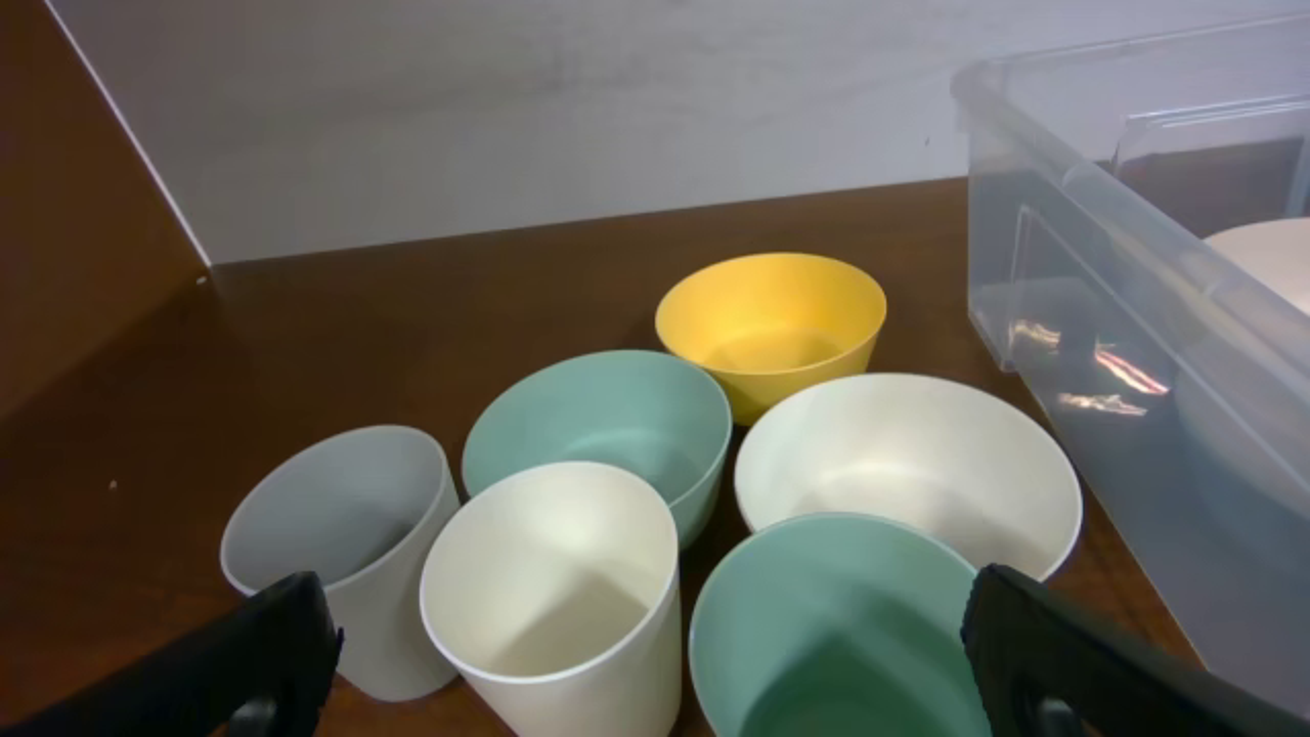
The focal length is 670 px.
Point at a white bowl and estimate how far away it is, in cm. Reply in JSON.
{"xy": [897, 447], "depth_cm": 29.5}
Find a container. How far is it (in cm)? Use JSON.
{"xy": [1139, 152], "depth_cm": 35.5}
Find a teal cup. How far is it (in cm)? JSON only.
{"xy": [825, 647], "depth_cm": 21.2}
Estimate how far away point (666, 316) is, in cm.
36.4
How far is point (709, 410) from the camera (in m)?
0.31
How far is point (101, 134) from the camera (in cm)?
57.8
